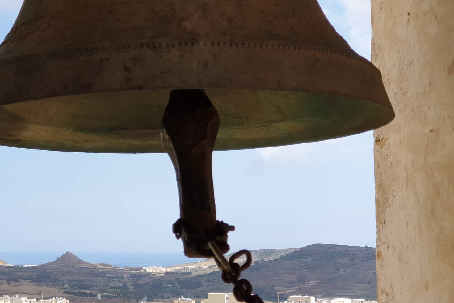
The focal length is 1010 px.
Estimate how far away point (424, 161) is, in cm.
172.7
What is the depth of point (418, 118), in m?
1.739
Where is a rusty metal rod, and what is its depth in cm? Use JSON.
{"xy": [194, 170], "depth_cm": 162.1}
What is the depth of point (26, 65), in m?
1.559
